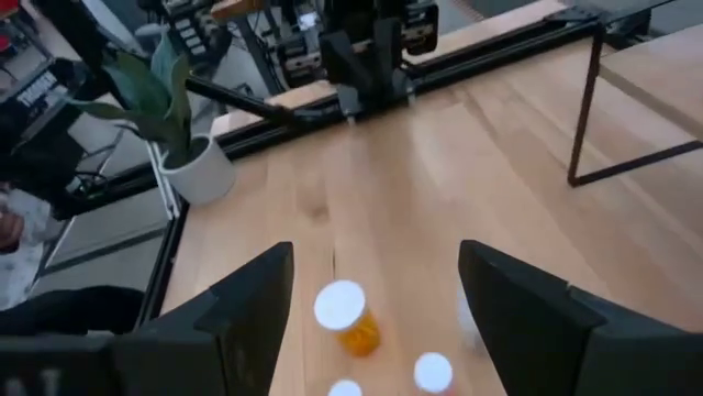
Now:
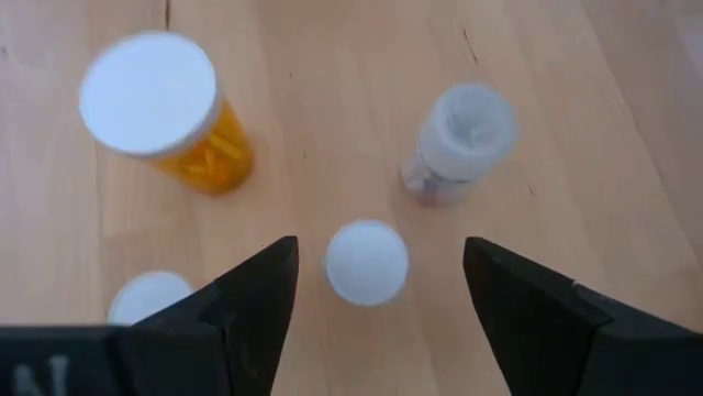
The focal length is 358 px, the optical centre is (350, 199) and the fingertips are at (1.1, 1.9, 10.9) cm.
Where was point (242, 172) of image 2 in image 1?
[375, 343]
